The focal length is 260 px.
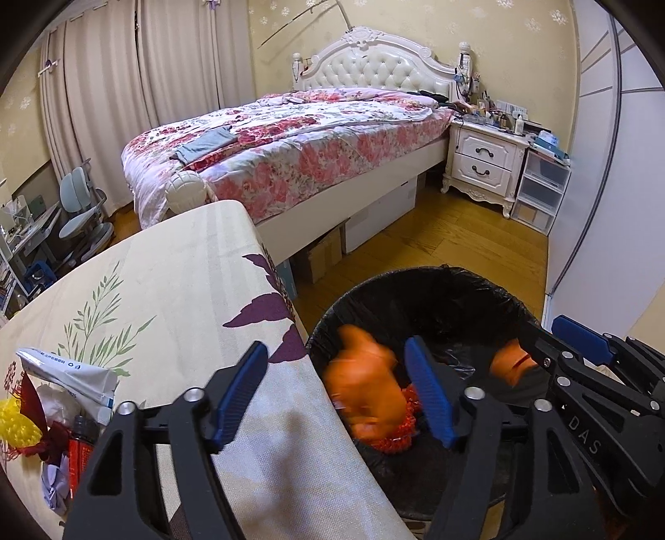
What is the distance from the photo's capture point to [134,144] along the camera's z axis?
45.15 inches

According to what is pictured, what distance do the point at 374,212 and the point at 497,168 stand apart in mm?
921

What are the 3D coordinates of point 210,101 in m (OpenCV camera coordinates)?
(-1.377, -1.988, 2.093)

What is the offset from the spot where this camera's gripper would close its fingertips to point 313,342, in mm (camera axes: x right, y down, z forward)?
(-19, 25, 105)

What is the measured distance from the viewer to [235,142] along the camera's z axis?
0.575m

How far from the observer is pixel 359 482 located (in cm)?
10.0

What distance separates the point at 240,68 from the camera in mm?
2094

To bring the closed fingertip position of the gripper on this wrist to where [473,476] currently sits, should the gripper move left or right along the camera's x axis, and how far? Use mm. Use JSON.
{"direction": "right", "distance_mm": 34}

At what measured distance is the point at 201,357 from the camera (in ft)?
0.494

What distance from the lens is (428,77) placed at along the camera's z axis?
1422 millimetres

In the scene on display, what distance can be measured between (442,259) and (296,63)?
8.628ft

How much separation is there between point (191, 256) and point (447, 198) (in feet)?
5.673

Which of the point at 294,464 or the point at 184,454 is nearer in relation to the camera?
the point at 184,454

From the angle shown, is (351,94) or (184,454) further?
(351,94)

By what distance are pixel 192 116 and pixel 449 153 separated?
255.8 cm

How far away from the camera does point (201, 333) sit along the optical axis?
0.540ft

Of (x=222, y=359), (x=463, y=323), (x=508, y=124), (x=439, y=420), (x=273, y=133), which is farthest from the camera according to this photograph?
(x=508, y=124)

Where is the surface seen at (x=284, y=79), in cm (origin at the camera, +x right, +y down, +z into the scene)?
(-59.5, -239.4, 233.3)

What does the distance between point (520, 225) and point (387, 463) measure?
174.8 centimetres

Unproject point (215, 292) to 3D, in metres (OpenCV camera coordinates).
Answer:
(-0.098, 0.011, 0.195)

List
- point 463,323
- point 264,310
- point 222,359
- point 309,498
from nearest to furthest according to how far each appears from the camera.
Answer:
1. point 309,498
2. point 222,359
3. point 264,310
4. point 463,323

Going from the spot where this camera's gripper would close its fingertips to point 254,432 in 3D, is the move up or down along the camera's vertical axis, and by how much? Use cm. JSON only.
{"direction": "down", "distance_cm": 5.0}

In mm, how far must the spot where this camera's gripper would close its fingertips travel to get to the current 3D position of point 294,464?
69

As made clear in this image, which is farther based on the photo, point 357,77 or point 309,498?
point 357,77

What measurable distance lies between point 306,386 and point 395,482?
0.148 m

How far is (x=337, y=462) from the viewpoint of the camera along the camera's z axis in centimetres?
10.8

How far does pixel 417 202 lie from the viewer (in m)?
1.545
